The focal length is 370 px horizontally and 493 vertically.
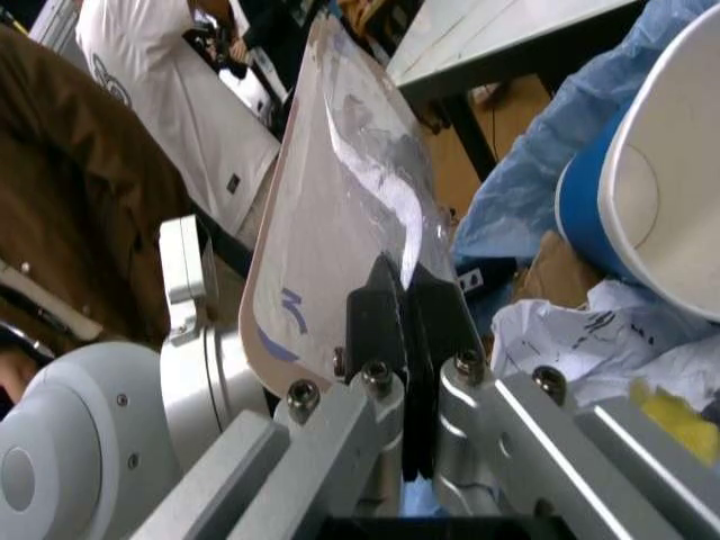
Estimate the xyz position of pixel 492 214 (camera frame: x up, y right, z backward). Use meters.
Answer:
(0.030, 0.102, -0.274)

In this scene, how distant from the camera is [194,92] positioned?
1.120 meters

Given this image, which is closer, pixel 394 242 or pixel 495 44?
pixel 394 242

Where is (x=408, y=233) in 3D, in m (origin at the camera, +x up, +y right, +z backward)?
(0.009, 0.019, -0.133)

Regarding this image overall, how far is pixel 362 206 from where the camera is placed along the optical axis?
14.5 centimetres

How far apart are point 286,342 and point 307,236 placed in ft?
0.115

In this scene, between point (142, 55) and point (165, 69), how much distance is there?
6.5 cm

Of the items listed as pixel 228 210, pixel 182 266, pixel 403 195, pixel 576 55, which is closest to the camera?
pixel 403 195

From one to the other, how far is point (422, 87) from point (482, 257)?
40.1 cm

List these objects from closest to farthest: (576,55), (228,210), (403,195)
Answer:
1. (403,195)
2. (576,55)
3. (228,210)

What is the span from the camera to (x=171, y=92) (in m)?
1.090

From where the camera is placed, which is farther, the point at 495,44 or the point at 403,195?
the point at 495,44

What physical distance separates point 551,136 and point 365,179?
0.584ft

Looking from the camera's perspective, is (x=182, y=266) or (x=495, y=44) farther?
(x=495, y=44)

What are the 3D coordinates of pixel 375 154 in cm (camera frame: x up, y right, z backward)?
(3.3, 0.7, -14.3)

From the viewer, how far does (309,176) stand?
0.155 m

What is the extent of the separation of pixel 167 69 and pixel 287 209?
1.149m

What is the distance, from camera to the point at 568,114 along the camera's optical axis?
24.7 cm

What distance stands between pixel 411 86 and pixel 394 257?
1.800 feet

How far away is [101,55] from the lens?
101.3cm

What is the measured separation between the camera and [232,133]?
1167mm

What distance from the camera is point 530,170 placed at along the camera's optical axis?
10.28 inches

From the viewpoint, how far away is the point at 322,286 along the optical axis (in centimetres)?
15.4
